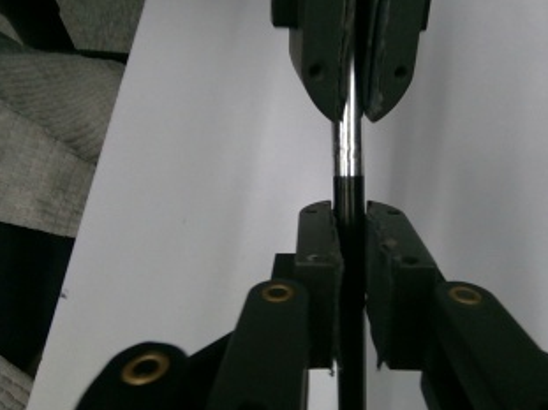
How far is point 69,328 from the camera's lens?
0.171m

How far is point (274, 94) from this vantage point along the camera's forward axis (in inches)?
7.71

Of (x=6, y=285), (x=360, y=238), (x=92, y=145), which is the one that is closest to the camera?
(x=360, y=238)

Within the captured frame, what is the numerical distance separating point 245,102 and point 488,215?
0.132 meters

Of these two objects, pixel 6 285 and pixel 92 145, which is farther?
pixel 92 145

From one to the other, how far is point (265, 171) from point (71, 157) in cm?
15.2

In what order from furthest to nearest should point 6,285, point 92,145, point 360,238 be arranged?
point 92,145 > point 6,285 > point 360,238

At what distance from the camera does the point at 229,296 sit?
17.1 centimetres

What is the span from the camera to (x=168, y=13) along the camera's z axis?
209mm

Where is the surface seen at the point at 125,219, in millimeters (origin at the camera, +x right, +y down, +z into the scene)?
(-67, 6, 182)

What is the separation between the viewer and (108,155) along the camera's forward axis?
7.51 inches

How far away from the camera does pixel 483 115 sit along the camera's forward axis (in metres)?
0.190

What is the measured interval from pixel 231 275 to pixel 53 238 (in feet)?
0.475

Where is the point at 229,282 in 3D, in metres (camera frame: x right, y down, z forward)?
(-0.019, 0.034, 0.173)

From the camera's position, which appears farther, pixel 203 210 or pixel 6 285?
pixel 6 285

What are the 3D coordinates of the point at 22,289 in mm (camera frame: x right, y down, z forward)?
(-151, 51, 245)

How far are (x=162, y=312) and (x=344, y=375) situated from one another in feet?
0.336

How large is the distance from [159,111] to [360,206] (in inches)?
5.25

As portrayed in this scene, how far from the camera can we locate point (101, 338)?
0.169 m

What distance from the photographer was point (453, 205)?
0.585ft

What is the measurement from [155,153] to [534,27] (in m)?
0.218

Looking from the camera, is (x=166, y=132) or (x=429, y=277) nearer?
(x=429, y=277)

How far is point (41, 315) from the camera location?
24.7cm
